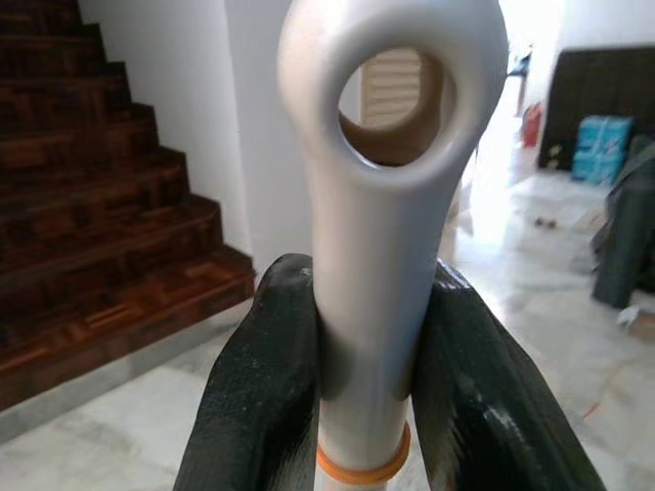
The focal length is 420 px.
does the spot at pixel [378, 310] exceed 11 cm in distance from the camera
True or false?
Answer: false
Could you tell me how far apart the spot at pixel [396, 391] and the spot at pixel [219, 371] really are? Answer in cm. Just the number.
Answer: 3.6
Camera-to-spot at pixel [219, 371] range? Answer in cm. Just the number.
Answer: 6.8
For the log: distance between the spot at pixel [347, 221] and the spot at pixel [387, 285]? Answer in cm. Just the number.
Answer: 1.2
